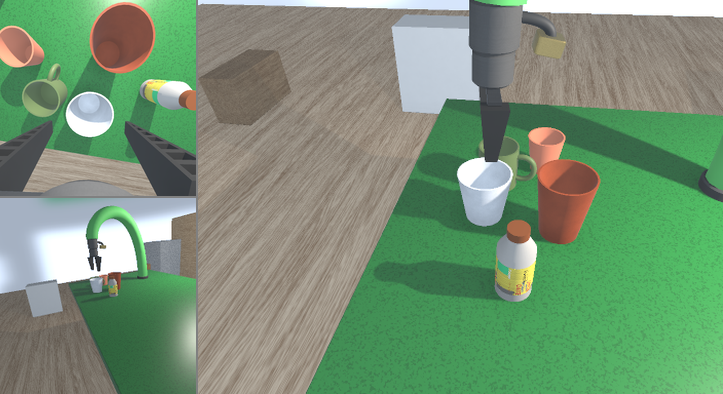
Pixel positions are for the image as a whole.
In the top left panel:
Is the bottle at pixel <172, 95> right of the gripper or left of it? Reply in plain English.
My answer: right.
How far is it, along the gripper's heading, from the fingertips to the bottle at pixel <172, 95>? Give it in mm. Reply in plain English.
Roughly 50 mm.
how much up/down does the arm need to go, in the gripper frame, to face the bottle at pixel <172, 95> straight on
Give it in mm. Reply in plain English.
Jog 37 mm up.
